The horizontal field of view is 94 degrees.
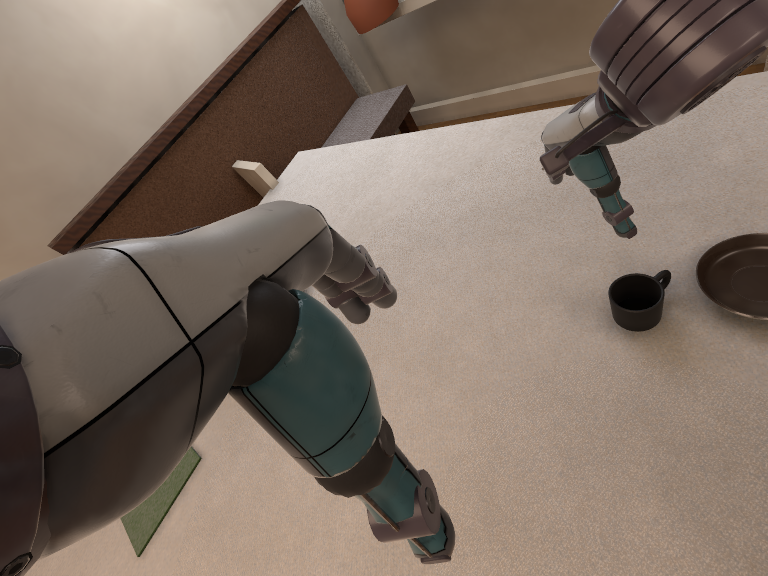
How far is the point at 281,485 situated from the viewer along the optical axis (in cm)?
82.2

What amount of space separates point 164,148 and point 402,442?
184.3 centimetres

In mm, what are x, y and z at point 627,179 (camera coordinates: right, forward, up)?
(545, 800, 243)

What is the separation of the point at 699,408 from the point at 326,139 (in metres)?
2.32

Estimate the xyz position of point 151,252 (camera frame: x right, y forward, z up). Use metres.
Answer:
(-0.050, 0.077, 0.008)

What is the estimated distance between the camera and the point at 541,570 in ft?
1.70

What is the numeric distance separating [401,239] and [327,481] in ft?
3.26

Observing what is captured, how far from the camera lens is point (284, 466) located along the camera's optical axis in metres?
0.85

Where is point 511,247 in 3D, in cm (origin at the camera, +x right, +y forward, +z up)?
(30.6, 86.0, 9.7)

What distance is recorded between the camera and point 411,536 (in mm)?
138

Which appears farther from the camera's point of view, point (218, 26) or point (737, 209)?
point (218, 26)

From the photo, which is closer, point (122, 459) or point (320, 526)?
point (122, 459)

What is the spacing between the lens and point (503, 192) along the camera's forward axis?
97.4 centimetres

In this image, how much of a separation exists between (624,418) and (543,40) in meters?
2.39

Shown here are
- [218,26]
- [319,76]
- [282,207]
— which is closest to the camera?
[282,207]

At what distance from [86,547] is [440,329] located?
121.9 centimetres

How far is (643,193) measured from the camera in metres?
0.76

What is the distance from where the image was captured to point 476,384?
71.9cm

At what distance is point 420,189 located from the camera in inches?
46.23

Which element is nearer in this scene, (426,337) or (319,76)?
(426,337)

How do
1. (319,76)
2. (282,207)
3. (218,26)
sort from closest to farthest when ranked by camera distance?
(282,207) < (218,26) < (319,76)

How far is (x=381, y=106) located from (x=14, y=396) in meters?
2.44

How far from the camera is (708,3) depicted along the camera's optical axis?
0.700ft
